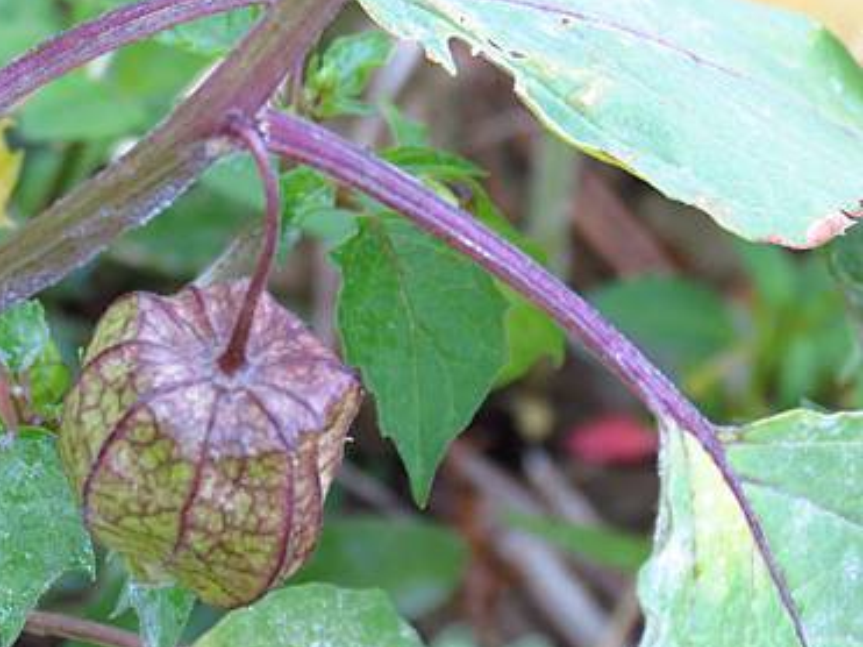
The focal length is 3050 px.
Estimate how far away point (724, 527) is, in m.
0.297
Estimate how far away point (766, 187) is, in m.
0.307
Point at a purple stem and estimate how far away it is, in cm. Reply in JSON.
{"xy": [63, 222], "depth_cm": 27.5}
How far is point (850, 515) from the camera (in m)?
0.304
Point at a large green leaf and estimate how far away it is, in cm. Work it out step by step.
Pixel: (419, 336)
Endpoints: (394, 217), (424, 501)
Span in pixels = √((424 - 394)² + (501 - 217)²) = 286 px
True span ≈ 3.1 cm
Depth = focal length × true span / span in pixels = 3050 × 3.1 / 286 = 33.1 cm
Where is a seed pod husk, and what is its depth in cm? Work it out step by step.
Pixel: (205, 441)
Endpoints: (184, 289), (231, 606)
Span in pixels = √((231 - 184)² + (606 - 289)²) = 320 px
True span ≈ 2.9 cm
Depth = focal length × true span / span in pixels = 3050 × 2.9 / 320 = 27.6 cm
